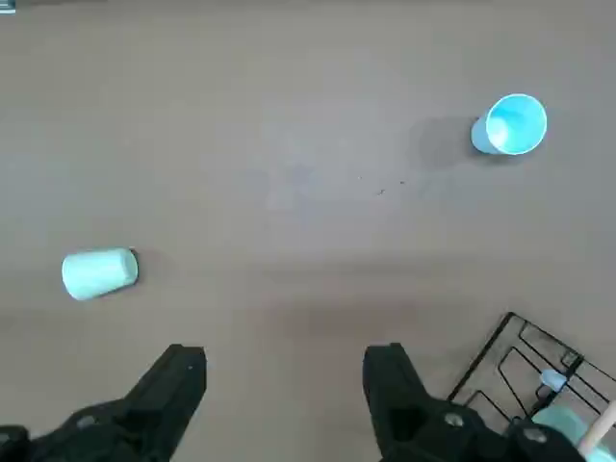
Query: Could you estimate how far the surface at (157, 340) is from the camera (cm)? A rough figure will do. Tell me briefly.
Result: Depth: 62 cm.
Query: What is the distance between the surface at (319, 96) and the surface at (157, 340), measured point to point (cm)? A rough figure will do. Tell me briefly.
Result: roughly 47 cm
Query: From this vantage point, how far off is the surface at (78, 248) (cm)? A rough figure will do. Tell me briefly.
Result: Somewhere near 61 cm.
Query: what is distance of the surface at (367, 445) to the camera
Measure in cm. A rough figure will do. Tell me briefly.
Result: I'd estimate 61 cm.
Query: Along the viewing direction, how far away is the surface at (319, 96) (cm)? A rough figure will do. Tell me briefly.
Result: Close to 57 cm.
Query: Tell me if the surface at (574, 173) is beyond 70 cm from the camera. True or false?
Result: False
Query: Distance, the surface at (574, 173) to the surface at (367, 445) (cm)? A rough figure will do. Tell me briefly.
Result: Best guess: 54 cm.
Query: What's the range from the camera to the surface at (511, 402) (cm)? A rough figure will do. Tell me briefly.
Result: I'd say 58 cm.
